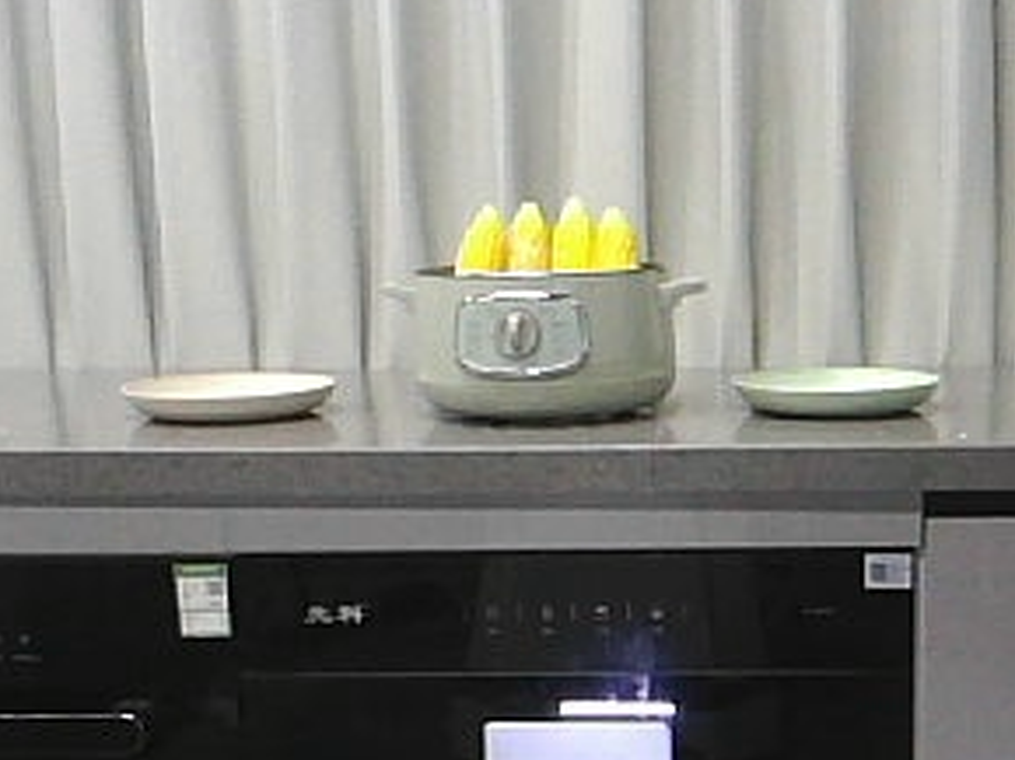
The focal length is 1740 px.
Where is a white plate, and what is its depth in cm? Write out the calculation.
Position in the image: (239, 394)
Endpoints: (127, 397), (327, 397)
Apparent size = 327 - 127 = 200 px
Physical size ≈ 17.8 cm
Distance = focal length * physical size / apparent size = 1740 * 17.8 / 200 = 154.9 cm
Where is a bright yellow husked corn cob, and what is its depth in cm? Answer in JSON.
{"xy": [481, 250], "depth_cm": 166.2}
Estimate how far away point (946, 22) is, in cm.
194.9
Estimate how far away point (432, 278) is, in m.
1.565
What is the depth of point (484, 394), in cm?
154.5
